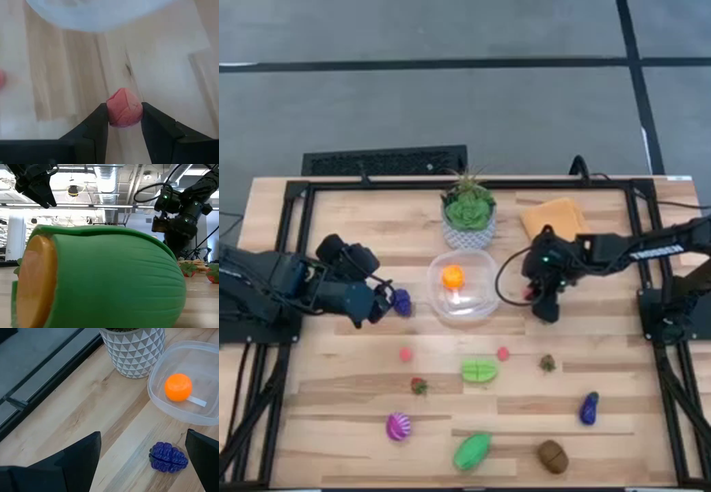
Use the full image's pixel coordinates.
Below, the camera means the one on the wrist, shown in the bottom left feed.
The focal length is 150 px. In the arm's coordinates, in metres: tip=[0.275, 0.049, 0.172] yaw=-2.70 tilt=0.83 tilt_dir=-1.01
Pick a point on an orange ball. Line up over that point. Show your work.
Orange ball: at (177, 386)
Going straight down, the gripper lands at: (147, 467)
Error right in the picture ~ 0.066 m
Error up in the picture ~ 0.133 m
Picture right, in the arm's axes = (cos(yaw), sin(yaw)) = (cos(-2.70), sin(-2.70)) = (-0.904, -0.427)
Picture up, in the arm's axes = (-sin(yaw), cos(yaw)) = (0.427, -0.904)
Move = error right * picture right + error up * picture up = 0.066 * (-0.904, -0.427) + 0.133 * (0.427, -0.904) = (-0.003, -0.148) m
Goal = tip + move = (0.275, 0.049) + (-0.003, -0.148) = (0.272, -0.099) m
Distance to move = sqrt((-0.003)**2 + (-0.148)**2) = 0.148 m
Lined up already (within 0.02 m)? 0.148 >= 0.02, so no
